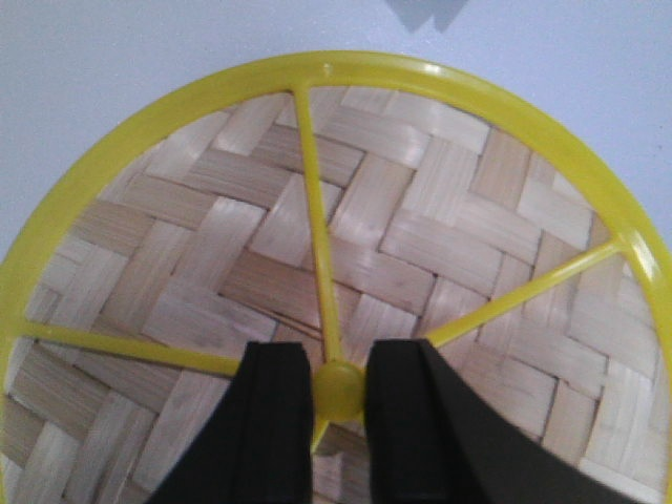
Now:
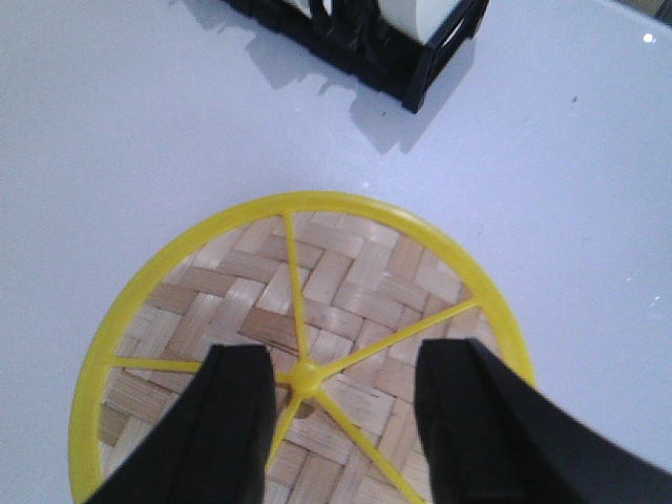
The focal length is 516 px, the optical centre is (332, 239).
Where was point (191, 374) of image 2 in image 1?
[141, 361]
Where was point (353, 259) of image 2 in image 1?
[413, 171]
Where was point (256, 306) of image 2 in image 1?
[250, 248]
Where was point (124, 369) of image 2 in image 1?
[37, 341]
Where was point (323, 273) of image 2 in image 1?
[365, 194]
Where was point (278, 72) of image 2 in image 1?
out of view
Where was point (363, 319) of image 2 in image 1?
[435, 277]
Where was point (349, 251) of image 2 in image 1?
[405, 156]
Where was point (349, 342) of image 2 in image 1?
[410, 318]
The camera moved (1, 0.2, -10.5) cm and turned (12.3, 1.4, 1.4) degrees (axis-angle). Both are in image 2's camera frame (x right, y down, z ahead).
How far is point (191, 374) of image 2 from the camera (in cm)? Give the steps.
Same point in image 1: (141, 361)
Lens distortion: small
Corrected for the turn = (141, 361) rotated by (-12.3, -1.4, -1.4) degrees = (115, 494)
Parallax in y = 494 - 374 = 120 px
Pixels from centre = 494 - 239 = 255 px
Depth = (focal length * move down - pixels from centre * move ahead) / parallax = (516 * 0.2 - 255 * (-10.5)) / 120 = (103.2 - (-2677.5)) / 120 = 2780.7 / 120 = 23.2 cm
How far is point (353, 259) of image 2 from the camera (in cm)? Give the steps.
Same point in image 1: (413, 171)
Lens distortion: small
Corrected for the turn = (413, 171) rotated by (-12.3, -1.4, -1.4) degrees = (399, 281)
Parallax in x = 399 - 353 = 46 px
Pixels from centre = 399 - 332 = 67 px
Depth = (focal length * move right - pixels from centre * move ahead) / parallax = (516 * 1 - 67 * (-10.5)) / 46 = (516 - (-703.5)) / 46 = 1219.5 / 46 = 26.5 cm
